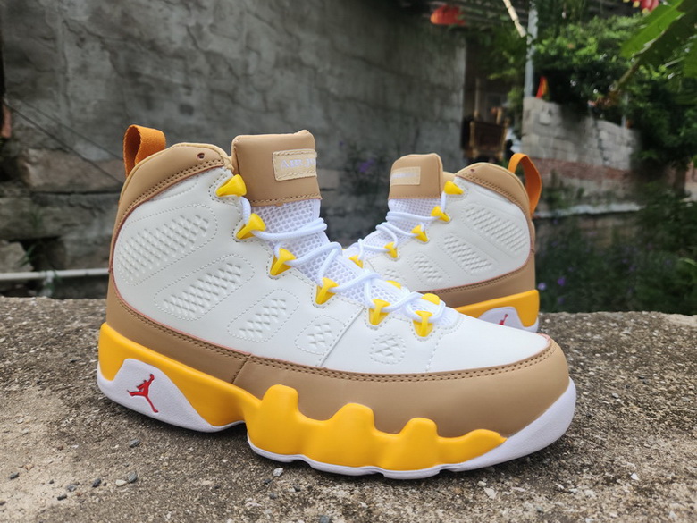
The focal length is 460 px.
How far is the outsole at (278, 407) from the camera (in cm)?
28.8
